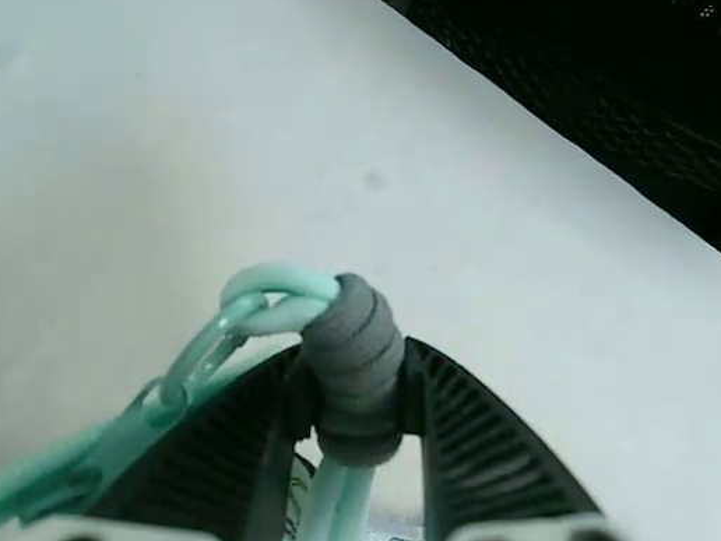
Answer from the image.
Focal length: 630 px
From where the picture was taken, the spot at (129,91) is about 35 cm away.
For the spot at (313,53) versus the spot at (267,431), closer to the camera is the spot at (267,431).
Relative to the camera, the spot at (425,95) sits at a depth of 39 cm.
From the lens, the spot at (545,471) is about 9 cm away.
